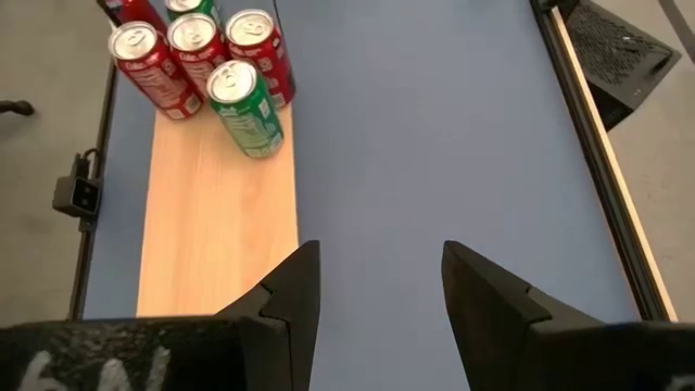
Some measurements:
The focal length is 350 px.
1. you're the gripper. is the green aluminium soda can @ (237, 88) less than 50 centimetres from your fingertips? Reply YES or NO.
YES
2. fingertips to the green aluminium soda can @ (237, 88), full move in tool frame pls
13.4 centimetres to the left, 3.3 centimetres up, 29.1 centimetres forward
